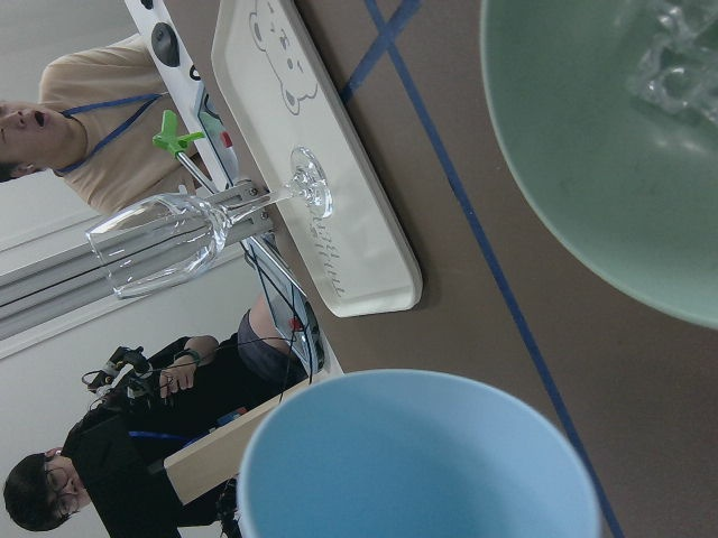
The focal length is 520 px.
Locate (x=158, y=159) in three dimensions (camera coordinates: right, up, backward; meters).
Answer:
(-0.565, 0.316, -1.467)

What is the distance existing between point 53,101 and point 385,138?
4.494ft

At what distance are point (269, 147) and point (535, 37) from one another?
1.377ft

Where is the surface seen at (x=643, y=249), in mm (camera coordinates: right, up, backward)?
(93, 7, -170)

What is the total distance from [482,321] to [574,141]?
19.1cm

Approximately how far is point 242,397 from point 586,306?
4.407ft

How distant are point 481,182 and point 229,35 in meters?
0.34

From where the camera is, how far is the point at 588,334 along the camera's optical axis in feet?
0.90

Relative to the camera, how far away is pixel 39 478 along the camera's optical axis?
4.914 feet

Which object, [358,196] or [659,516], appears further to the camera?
[358,196]

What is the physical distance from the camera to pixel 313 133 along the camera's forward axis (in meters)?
0.45

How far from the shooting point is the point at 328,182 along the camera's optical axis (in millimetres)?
466

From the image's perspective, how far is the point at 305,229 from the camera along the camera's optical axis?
565mm

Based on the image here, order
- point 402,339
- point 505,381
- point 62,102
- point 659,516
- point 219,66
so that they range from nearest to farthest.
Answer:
point 659,516 → point 505,381 → point 402,339 → point 219,66 → point 62,102

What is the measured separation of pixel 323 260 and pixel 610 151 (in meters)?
0.40

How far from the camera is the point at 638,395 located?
0.26 metres

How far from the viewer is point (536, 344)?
31.3 cm

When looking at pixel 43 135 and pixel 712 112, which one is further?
pixel 43 135

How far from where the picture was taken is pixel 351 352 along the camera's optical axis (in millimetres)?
625

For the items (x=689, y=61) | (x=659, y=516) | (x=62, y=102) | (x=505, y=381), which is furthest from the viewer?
(x=62, y=102)

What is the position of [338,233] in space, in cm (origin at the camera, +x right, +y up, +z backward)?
(-2.0, 3.6, -49.6)

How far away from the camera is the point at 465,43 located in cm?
25.8

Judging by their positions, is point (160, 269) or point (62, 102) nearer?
point (160, 269)
